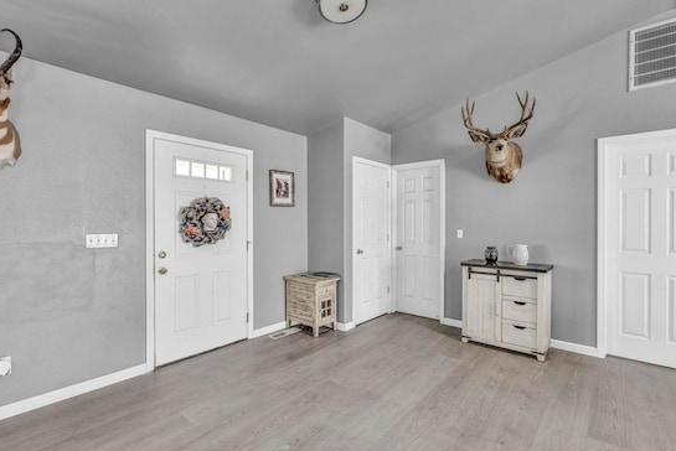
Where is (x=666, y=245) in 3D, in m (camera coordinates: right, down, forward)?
(2.94, 0.18, 2.84)

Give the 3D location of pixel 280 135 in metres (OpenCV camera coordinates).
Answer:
(-0.67, -1.09, 4.15)

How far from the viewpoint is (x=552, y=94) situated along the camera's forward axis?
3.37m

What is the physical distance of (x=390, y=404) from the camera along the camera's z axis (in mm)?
2453

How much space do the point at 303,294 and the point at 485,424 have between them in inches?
91.7

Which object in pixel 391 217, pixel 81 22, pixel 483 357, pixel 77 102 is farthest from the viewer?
pixel 391 217

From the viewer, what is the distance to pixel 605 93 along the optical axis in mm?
3079

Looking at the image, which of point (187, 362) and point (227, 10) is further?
point (187, 362)

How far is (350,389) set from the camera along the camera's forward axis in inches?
106

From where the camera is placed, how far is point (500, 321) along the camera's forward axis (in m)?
3.33

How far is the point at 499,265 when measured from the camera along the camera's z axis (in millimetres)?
3360

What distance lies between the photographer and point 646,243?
2.93 metres

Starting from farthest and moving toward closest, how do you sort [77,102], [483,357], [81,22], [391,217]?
[391,217] → [483,357] → [77,102] → [81,22]

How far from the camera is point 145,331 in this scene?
10.1ft

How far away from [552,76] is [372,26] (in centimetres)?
208

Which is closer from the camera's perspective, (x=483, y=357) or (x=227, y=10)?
(x=227, y=10)

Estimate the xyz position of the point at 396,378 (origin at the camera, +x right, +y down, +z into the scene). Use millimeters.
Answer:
(502, 1296, 2844)

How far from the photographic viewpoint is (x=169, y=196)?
3207 mm

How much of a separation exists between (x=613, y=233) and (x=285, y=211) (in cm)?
348

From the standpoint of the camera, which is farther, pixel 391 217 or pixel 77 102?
pixel 391 217

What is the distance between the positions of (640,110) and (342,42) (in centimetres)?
275

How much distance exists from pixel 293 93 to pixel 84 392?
10.1ft

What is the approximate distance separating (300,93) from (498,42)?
1.91 m
